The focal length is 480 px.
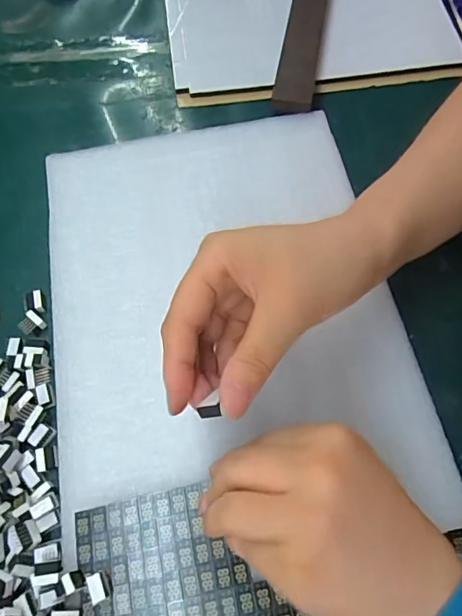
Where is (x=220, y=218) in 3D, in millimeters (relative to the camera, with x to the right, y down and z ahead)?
(-7, -63, 330)

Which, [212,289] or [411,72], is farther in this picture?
[411,72]

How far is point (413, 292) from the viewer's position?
1.061ft

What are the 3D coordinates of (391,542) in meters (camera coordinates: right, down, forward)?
(0.061, 0.088, 0.191)

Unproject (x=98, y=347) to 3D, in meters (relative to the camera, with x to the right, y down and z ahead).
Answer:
(-0.080, 0.022, 0.292)

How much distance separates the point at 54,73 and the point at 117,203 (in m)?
0.15

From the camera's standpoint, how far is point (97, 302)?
0.994 ft

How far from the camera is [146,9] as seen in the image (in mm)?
420

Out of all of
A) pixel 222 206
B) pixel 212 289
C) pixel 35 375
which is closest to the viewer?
pixel 212 289

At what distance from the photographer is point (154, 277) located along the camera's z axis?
0.31 meters

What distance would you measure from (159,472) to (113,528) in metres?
0.03

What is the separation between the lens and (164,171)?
0.34 meters

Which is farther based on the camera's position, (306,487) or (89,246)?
(89,246)

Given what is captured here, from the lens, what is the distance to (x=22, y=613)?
0.804 feet

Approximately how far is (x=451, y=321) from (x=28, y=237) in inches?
11.41

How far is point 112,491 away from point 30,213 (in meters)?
0.20

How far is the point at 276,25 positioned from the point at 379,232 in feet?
0.89

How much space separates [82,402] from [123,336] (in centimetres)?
4.4

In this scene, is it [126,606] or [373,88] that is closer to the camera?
[126,606]

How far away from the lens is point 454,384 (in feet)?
0.96

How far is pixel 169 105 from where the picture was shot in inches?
14.81

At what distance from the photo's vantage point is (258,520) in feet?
0.66

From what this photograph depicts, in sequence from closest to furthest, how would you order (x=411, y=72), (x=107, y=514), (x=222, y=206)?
(x=107, y=514) < (x=222, y=206) < (x=411, y=72)
